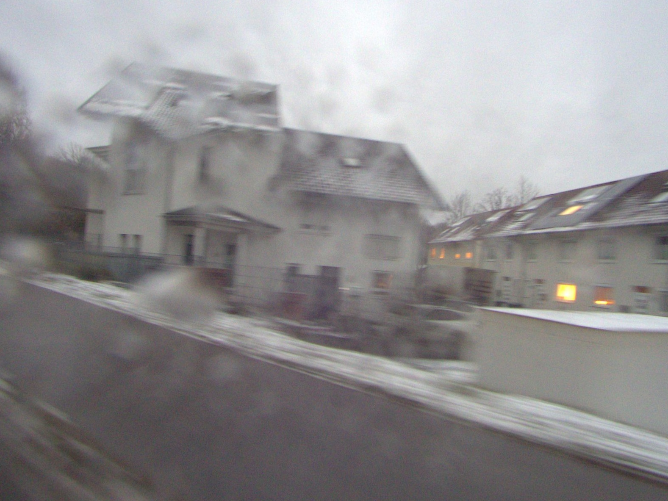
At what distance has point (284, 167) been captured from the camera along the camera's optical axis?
19701 millimetres

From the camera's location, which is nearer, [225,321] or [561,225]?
[225,321]

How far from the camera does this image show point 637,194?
26.9 metres

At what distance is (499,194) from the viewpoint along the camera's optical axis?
6634cm

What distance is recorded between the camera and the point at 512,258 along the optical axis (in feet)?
113

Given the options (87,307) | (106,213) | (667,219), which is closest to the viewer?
(87,307)

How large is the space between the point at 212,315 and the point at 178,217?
8.72m

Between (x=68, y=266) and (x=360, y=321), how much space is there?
10.4 meters

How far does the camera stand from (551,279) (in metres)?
29.8

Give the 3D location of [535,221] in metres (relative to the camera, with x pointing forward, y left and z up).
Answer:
(33.73, -16.09, 2.24)

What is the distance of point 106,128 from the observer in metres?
18.8

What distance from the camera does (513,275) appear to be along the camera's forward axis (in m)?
34.1

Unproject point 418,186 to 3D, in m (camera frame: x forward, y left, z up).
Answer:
(20.88, -4.18, 3.07)

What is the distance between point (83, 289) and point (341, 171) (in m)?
13.5

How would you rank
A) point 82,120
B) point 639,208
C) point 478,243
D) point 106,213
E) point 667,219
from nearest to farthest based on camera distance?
point 82,120 < point 106,213 < point 667,219 < point 639,208 < point 478,243

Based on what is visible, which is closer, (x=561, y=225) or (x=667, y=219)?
(x=667, y=219)

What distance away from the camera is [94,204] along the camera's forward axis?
2097cm

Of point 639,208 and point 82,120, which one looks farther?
point 639,208

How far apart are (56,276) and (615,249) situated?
27.8 m

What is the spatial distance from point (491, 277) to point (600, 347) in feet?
86.4

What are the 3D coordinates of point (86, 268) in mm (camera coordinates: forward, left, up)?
(11934, 7151, -507)

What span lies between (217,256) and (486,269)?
2126cm

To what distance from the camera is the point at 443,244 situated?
5305cm
